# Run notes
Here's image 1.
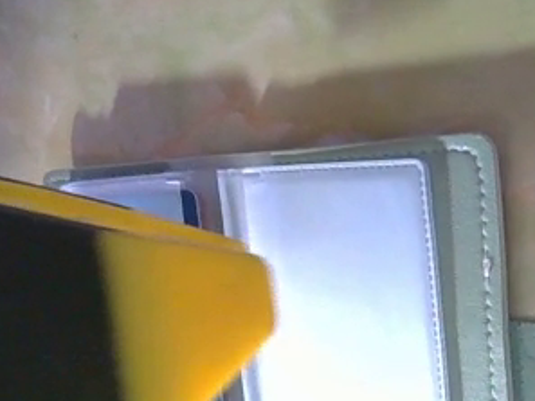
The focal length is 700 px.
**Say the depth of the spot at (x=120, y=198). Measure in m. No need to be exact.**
0.21 m, roughly.

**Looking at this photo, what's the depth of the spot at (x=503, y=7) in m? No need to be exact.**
I'd say 0.14 m.

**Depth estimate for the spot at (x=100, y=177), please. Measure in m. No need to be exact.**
The camera is 0.23 m from the spot at (x=100, y=177).

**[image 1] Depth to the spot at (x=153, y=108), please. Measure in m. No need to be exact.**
It's about 0.21 m away.

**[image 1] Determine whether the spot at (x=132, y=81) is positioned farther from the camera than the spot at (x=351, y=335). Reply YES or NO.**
YES

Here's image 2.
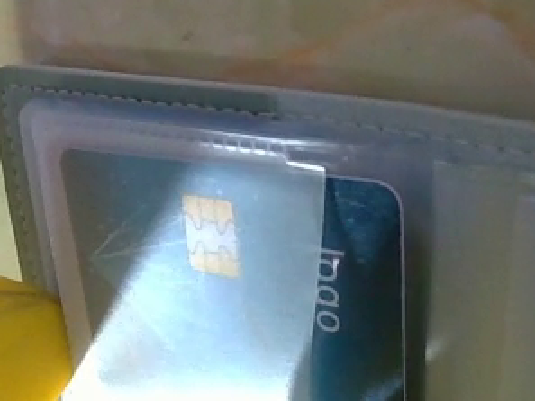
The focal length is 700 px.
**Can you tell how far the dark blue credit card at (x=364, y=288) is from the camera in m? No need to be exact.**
Estimated at 0.09 m.

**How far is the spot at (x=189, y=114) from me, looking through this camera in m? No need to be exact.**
I'd estimate 0.10 m.

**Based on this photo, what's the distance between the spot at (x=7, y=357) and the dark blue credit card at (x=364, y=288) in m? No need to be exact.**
Close to 0.06 m.

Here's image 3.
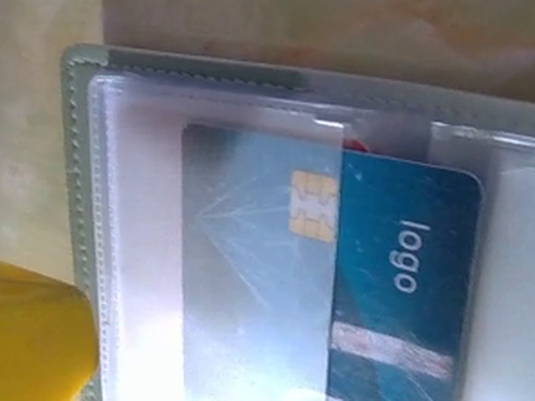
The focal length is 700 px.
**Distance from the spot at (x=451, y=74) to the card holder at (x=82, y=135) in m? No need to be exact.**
About 0.08 m, straight-line.

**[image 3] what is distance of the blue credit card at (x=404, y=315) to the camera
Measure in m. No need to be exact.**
About 0.11 m.

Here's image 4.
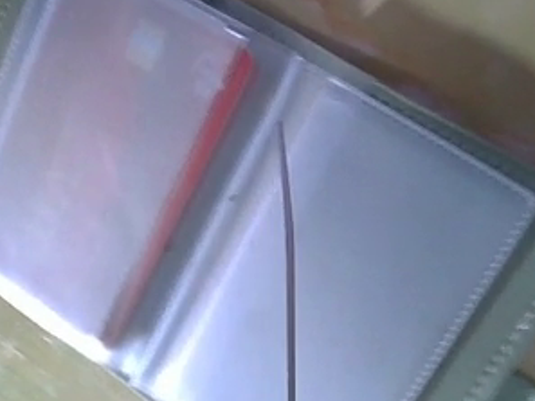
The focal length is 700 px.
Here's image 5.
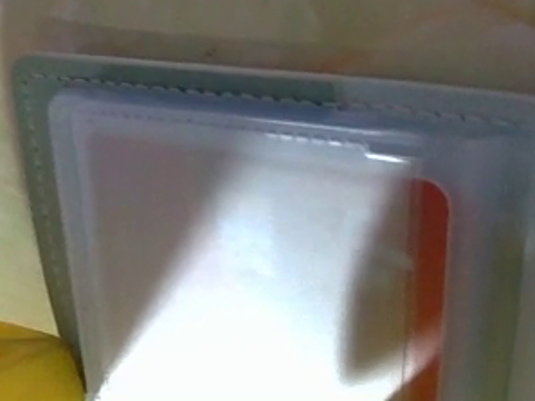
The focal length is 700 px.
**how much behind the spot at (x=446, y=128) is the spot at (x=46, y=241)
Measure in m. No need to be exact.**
by 0.06 m

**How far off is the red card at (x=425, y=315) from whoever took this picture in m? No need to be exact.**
0.08 m or so.

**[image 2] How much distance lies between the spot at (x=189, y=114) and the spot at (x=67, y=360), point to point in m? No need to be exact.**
Estimated: 0.06 m.

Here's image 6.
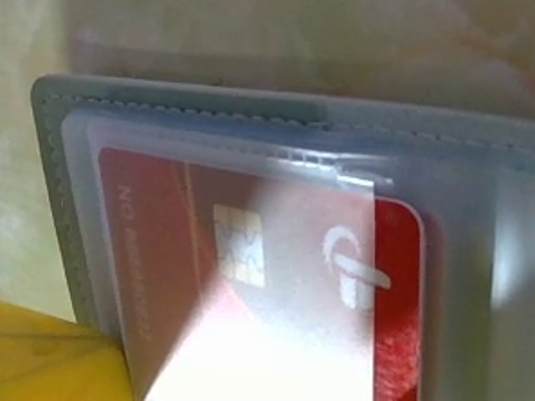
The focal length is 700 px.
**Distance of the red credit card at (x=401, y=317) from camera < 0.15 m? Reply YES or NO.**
YES

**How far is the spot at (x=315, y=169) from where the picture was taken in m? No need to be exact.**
Roughly 0.08 m from the viewpoint.

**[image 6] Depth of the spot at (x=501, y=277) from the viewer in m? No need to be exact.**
The spot at (x=501, y=277) sits about 0.08 m away.

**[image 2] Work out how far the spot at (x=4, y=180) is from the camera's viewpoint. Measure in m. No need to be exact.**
Maybe 0.14 m.

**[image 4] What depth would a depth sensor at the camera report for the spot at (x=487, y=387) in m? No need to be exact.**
Roughly 0.15 m.

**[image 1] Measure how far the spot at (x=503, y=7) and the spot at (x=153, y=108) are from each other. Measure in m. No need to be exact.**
I'd say 0.11 m.

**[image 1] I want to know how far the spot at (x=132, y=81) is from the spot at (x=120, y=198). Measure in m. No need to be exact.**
They're about 0.04 m apart.

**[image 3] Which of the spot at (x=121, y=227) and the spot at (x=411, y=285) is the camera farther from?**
Farther: the spot at (x=121, y=227)

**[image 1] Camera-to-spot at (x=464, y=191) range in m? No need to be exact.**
Close to 0.15 m.

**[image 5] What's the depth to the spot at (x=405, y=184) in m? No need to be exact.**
Approximately 0.08 m.

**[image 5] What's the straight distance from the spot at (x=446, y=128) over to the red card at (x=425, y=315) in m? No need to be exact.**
It comes to 0.02 m.

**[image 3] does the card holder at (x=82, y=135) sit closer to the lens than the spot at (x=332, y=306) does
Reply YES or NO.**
NO

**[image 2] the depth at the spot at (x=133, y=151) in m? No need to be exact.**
It's about 0.11 m away.

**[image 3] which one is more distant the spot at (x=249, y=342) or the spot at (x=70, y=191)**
Looks like the spot at (x=70, y=191).

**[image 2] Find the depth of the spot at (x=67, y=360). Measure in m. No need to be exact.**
Estimated at 0.13 m.

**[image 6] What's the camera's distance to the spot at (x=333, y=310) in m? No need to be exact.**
Approximately 0.09 m.

